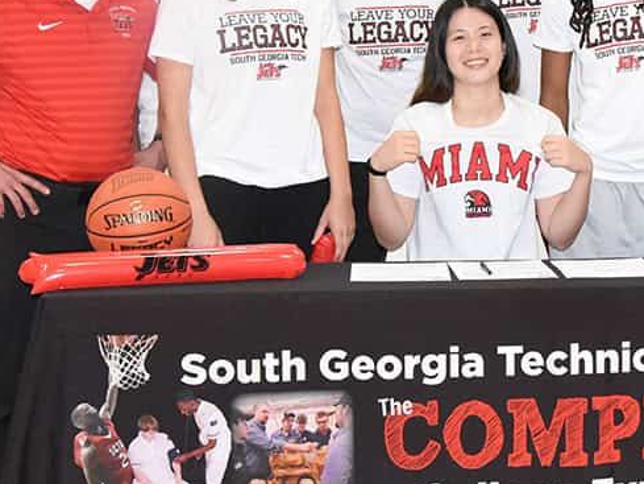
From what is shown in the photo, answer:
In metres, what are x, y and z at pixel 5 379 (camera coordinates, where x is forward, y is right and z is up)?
(3.87, -0.77, -0.33)

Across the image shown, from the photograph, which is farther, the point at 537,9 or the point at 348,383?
the point at 537,9

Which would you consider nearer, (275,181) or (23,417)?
(23,417)

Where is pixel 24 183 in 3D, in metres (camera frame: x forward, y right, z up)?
(3.78, -0.71, 0.14)

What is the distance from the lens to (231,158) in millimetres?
3887

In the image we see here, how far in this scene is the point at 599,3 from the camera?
4.01m

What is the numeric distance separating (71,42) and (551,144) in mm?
1181

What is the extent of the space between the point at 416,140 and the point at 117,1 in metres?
0.83

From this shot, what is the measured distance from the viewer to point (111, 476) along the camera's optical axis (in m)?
3.16

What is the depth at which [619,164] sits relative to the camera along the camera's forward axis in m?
3.98

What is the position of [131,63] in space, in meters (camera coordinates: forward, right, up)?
(3.86, -0.47, 0.44)

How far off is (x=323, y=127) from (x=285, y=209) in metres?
0.23

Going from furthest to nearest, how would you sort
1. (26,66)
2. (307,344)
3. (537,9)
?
1. (537,9)
2. (26,66)
3. (307,344)

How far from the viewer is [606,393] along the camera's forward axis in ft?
10.3

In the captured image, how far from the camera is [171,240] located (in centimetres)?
346

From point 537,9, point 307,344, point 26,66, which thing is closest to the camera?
point 307,344

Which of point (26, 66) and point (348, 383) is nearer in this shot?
point (348, 383)

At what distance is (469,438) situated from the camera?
10.4 feet

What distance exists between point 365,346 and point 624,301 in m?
0.54

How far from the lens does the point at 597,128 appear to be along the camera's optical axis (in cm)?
400

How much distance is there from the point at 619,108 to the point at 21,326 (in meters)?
1.60

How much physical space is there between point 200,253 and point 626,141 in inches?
51.3

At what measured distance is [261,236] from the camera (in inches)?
156
